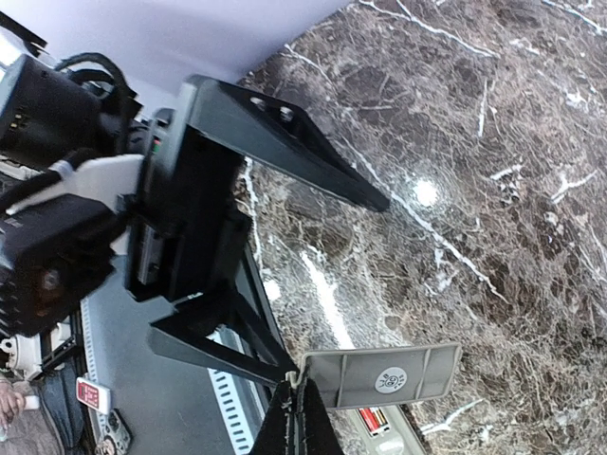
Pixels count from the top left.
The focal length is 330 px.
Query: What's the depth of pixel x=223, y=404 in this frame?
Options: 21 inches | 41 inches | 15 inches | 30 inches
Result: 15 inches
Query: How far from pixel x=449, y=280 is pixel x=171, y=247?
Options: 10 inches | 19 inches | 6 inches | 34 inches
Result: 10 inches
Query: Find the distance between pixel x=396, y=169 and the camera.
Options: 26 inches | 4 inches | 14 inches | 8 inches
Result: 14 inches
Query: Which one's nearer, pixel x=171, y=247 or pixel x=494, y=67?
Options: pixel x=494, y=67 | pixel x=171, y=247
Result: pixel x=171, y=247
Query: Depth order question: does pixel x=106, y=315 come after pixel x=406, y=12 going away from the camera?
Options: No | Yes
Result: Yes
